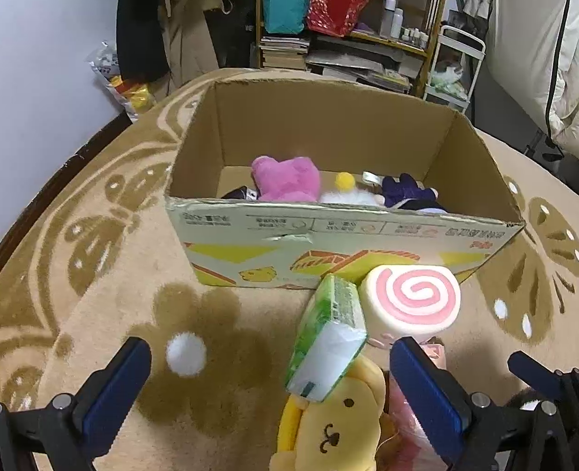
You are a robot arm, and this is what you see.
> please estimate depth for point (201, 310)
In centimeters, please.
Around 21.7 centimeters.
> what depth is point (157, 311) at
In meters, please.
Around 0.212 meters.
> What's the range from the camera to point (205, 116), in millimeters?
Around 212 millimeters.
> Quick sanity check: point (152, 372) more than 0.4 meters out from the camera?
No.
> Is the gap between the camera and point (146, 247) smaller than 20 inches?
Yes.
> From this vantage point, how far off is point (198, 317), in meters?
Around 0.213 meters.
